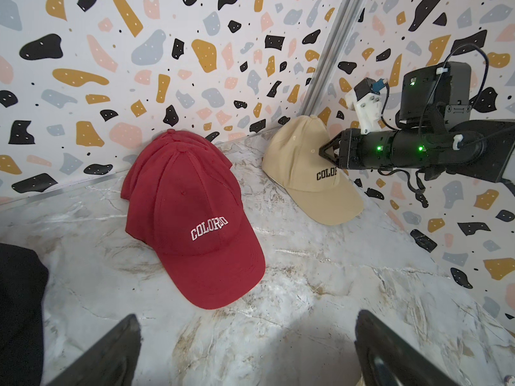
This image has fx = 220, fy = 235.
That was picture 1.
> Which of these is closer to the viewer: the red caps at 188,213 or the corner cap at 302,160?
The red caps, it seems.
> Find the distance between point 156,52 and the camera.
0.340 metres.
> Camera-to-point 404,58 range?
Looks like 0.468 metres.
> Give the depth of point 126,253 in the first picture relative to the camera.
I'd say 0.334 metres.
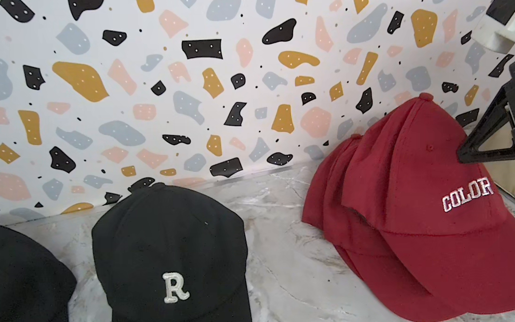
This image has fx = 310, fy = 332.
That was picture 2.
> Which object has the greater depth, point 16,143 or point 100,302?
point 16,143
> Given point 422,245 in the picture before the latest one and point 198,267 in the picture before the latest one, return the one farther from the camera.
Probably point 422,245 in the picture before the latest one.
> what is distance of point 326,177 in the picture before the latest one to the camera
Estimated at 0.480 metres.
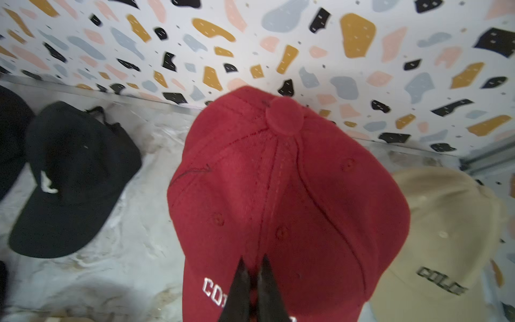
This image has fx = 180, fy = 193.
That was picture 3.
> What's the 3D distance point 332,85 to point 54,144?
roughly 0.455 metres
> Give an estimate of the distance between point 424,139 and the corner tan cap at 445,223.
Around 0.173 metres, point to point.
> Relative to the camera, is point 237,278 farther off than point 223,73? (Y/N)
N.
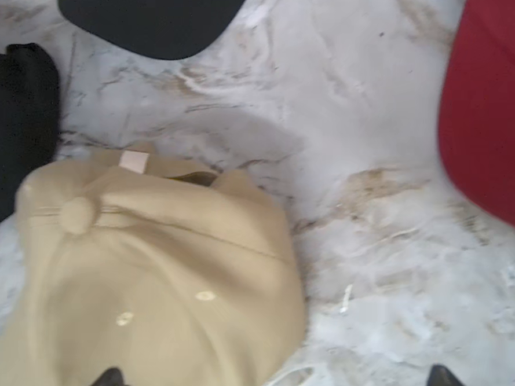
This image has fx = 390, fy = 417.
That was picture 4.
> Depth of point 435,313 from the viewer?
0.251 metres from the camera.
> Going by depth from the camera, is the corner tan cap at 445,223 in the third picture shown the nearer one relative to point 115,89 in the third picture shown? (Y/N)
Y.
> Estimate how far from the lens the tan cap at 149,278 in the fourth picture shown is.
The tan cap at 149,278 in the fourth picture shown sits about 0.199 metres away.
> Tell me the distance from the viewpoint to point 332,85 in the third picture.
Looks like 0.298 metres.
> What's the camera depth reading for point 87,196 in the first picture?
It's 0.373 metres away.
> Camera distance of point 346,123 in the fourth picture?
0.279 metres.
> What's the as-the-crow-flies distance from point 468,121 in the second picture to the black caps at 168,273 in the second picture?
The distance is about 0.640 metres.
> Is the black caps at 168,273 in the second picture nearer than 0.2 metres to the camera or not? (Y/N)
N.
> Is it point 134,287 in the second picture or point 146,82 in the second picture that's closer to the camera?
Point 134,287 in the second picture, by the look of it.
